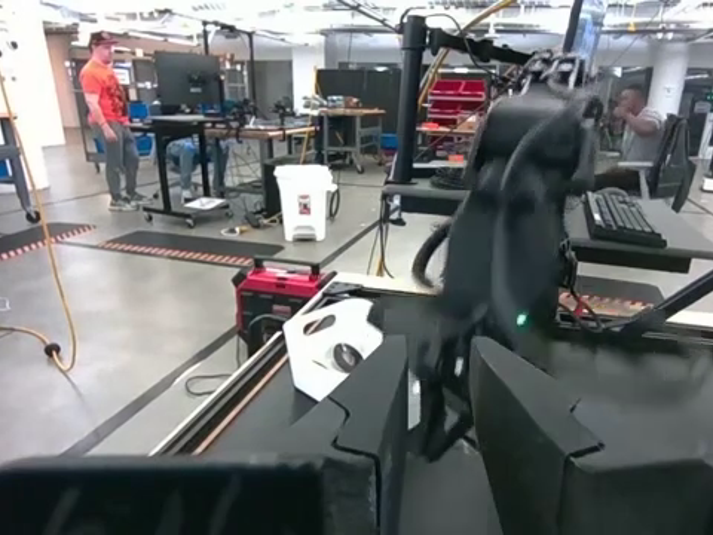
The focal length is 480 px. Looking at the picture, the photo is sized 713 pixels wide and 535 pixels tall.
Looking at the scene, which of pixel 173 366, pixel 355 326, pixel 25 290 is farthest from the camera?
pixel 25 290

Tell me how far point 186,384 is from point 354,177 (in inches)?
154.32

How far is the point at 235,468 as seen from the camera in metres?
0.035

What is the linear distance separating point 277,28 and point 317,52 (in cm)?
46.2

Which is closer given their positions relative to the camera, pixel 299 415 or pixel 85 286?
pixel 299 415

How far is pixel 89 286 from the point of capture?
3.149 meters

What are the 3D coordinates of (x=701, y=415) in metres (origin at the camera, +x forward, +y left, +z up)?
(0.550, -0.424, -0.182)

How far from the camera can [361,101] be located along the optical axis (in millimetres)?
5288

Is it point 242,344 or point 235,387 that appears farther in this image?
point 242,344

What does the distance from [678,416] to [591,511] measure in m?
0.638

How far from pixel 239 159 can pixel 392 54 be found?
200.7 centimetres

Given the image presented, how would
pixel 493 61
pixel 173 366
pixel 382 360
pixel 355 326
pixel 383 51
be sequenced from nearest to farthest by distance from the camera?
pixel 382 360 < pixel 355 326 < pixel 493 61 < pixel 173 366 < pixel 383 51

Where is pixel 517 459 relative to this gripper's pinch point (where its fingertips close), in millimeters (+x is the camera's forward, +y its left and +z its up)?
(-38, -5, -9)

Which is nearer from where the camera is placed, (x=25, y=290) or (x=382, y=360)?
(x=382, y=360)

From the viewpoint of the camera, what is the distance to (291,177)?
149.39 inches

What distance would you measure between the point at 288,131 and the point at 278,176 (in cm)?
107.1

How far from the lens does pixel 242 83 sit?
17.215 ft

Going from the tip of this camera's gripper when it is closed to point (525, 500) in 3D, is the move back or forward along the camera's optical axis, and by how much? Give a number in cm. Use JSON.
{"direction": "back", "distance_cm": 4.1}

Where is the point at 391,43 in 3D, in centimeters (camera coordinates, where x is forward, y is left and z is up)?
(511.9, -38.1, 238.6)

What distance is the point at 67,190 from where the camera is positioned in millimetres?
5303

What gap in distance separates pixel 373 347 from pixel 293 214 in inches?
131.11

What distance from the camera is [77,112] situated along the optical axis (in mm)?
5783

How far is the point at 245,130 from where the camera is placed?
14.975 feet

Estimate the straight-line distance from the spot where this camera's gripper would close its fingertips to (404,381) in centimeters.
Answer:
3.0

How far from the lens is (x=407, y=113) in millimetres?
1178

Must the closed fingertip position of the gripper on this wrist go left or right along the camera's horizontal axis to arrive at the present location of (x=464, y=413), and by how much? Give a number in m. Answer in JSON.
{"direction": "right", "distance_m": 0.060}

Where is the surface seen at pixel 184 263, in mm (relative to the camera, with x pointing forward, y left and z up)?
(3519, 1208, 26)
